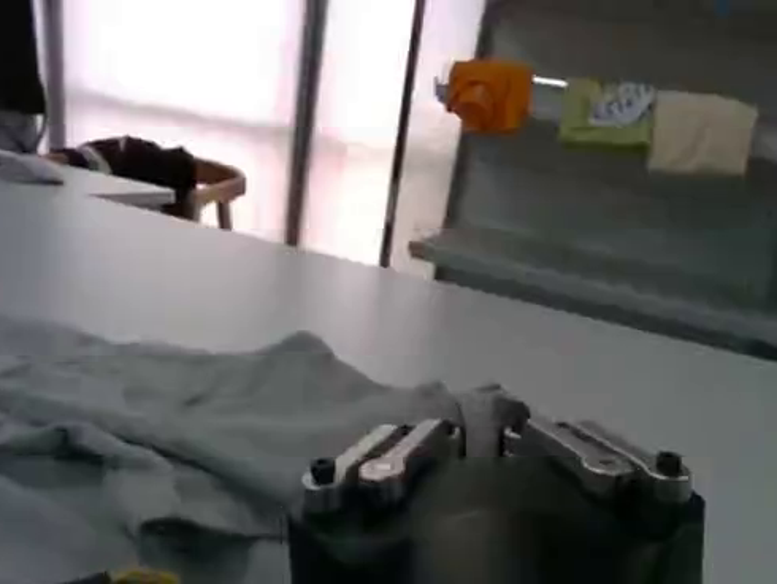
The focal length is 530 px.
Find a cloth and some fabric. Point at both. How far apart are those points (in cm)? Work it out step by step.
Cloth: pixel (704, 124), depth ≈ 104.5 cm
Fabric: pixel (606, 110), depth ≈ 108.3 cm
Gap in the image plane ≈ 19.2 cm
Depth gap = 108.3 - 104.5 = 3.8 cm
Distance = √(gap in the image plane² + depth gap²) = √(19.2² + 3.8²) = 19.6 cm
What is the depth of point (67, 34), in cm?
215.5
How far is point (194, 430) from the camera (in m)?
0.27
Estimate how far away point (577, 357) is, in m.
0.51
